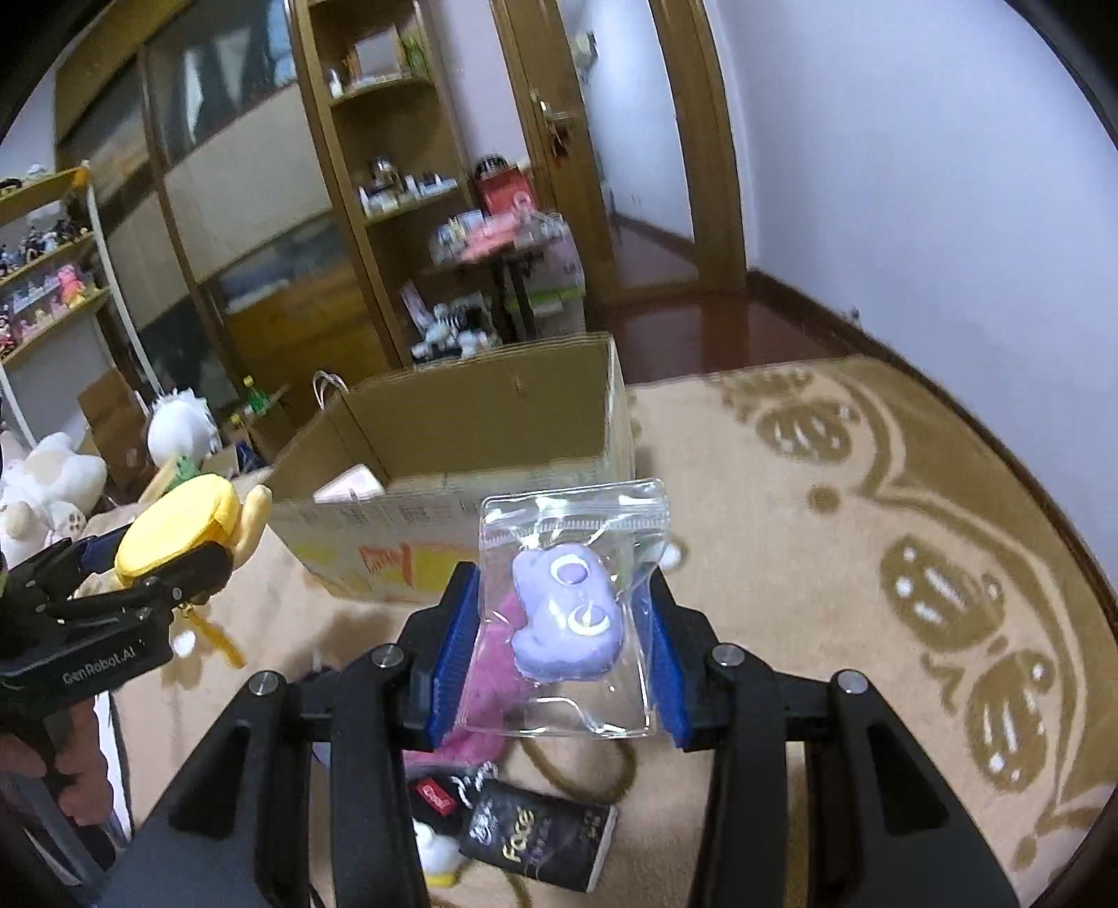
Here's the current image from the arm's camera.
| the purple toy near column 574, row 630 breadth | 2.4 cm |
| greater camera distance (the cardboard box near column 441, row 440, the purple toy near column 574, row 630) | the cardboard box |
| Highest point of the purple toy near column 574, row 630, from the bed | 13.7 cm |
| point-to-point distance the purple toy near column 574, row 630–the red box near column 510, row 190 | 170.2 cm |
